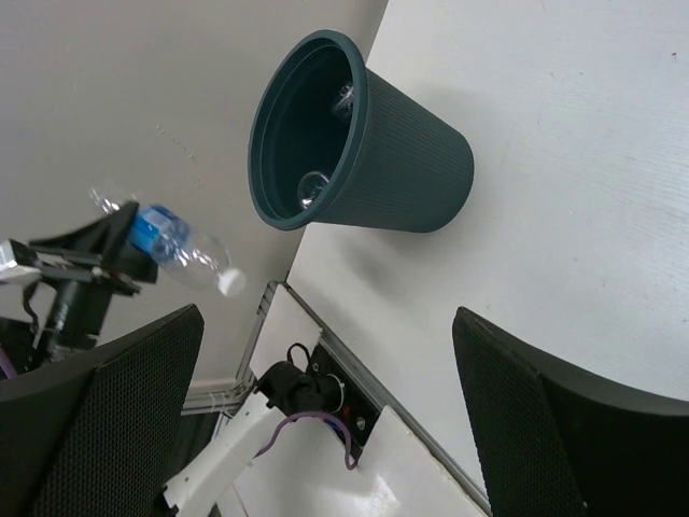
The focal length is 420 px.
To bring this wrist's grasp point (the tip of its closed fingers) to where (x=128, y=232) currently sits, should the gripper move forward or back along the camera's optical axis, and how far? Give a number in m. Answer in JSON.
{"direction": "forward", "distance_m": 0.320}

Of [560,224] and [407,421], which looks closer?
[560,224]

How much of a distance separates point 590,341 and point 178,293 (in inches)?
28.38

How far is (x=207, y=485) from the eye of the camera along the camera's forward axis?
597 mm

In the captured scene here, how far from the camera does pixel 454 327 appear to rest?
5.79 inches

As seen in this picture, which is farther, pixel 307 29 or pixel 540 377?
pixel 307 29

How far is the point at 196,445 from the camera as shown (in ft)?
3.347

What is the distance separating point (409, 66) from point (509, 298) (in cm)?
42.9

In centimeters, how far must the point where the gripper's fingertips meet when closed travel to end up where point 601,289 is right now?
41.0

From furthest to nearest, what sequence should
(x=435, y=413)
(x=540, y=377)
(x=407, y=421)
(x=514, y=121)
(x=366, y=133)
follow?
(x=407, y=421) > (x=435, y=413) > (x=514, y=121) > (x=366, y=133) > (x=540, y=377)

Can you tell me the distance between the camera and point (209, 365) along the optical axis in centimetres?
99.1

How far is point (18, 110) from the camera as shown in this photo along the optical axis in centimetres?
57.4

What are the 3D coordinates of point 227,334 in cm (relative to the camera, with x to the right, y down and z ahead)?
(-27.1, 16.1, 97.6)

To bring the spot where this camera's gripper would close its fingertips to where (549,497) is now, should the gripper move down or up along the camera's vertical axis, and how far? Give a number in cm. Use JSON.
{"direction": "down", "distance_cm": 2.7}

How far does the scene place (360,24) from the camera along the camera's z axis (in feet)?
2.629

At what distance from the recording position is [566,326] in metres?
0.471

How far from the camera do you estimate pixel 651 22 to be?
1.436ft

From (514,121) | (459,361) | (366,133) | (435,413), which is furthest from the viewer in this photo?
(435,413)

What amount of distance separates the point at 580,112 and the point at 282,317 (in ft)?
2.174

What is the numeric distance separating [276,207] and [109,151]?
322 mm

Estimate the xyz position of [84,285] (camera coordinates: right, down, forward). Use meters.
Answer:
(-0.282, 0.023, 0.453)

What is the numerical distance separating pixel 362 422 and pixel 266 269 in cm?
41.4

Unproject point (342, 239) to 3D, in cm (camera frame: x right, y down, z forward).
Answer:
(-0.4, -4.8, 79.5)

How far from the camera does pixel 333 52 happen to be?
490 millimetres

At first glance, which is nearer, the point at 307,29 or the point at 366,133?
the point at 366,133

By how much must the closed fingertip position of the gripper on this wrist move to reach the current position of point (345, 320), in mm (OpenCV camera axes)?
(7, 84, 615)

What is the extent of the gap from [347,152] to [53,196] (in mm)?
509
